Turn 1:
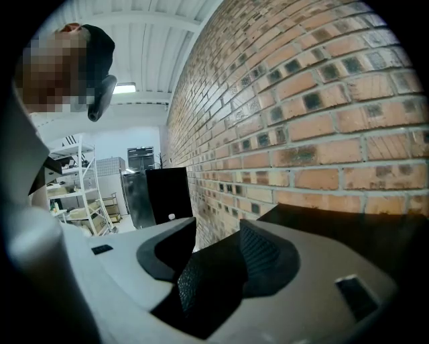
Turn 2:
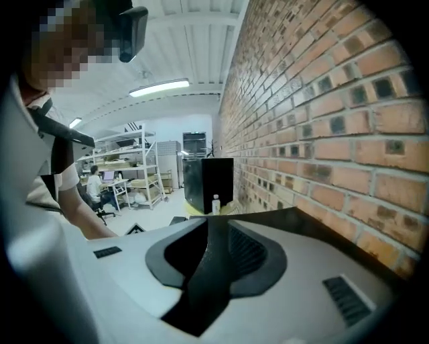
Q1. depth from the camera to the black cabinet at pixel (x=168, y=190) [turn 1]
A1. Roughly 65.6 cm from the viewpoint.

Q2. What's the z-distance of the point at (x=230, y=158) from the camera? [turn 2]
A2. Looks like 99.0 cm.

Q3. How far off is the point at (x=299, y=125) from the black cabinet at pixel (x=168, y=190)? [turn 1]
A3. My estimate is 75.5 cm.

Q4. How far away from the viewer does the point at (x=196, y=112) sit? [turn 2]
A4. That's 259.4 cm.

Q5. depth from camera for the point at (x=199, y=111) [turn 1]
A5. Its depth is about 66.4 cm.

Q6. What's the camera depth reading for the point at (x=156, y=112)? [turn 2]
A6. Roughly 245.1 cm.

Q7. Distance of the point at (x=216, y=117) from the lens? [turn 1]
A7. It's 50.5 cm away.

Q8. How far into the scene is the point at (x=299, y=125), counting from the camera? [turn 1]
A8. Looks like 20.0 cm.

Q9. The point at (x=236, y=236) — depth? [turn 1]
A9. About 15.6 cm from the camera.

